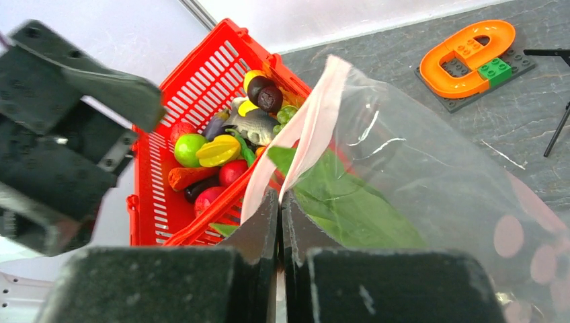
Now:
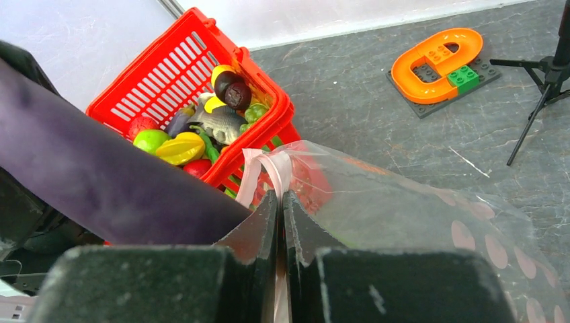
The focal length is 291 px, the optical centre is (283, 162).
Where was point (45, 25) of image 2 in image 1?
[96, 44]
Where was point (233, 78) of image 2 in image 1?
[264, 82]
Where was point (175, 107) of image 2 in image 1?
[211, 112]
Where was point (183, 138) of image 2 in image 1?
[220, 140]
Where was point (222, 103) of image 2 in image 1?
[254, 107]
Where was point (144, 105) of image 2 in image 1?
[183, 112]
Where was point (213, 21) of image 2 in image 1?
[245, 30]
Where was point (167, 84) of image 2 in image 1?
[203, 91]
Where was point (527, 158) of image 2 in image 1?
[566, 149]
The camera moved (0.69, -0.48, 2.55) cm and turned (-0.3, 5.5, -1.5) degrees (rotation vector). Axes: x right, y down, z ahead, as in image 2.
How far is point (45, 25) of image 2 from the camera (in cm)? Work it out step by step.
Same point in image 1: (96, 44)
Lens distortion: small
With the camera's turn undone = (96, 44) rotated by (0.3, -5.5, 1.5) degrees = (57, 28)
Parallax in x = 57 - 45 = 12 px
Pixels from centre = 57 - 283 = -226 px
Depth = (focal length * move right - pixels from centre * move ahead) / parallax = (291 * 0.69 - (-226) * 2.55) / 12 = (200.79 - (-576.3)) / 12 = 777.09 / 12 = 64.8 cm
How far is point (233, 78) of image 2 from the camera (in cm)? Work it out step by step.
Same point in image 1: (264, 82)
Lens distortion: small
With the camera's turn undone = (264, 82) rotated by (0.3, -5.5, 1.5) degrees = (238, 79)
Parallax in x = 238 - 233 = 5 px, too small to triangulate
Depth ≈ 55.1 cm
